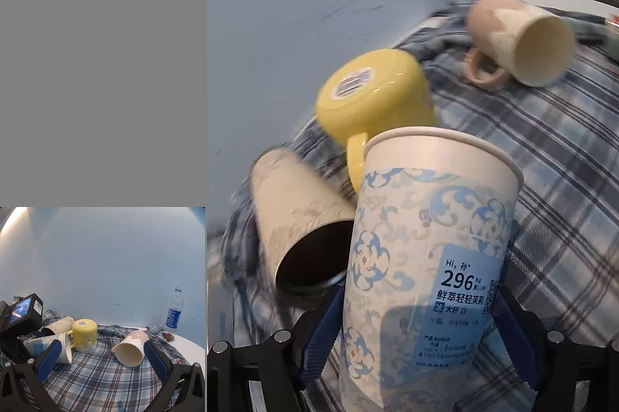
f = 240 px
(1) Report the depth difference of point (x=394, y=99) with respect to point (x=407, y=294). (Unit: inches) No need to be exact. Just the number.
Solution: 2
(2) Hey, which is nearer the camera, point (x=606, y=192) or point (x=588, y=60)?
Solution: point (x=606, y=192)
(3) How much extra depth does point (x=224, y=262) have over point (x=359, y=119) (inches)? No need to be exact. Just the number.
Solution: 3
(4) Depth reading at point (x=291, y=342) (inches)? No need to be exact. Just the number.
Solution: 3
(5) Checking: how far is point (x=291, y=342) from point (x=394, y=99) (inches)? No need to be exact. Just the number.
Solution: 5
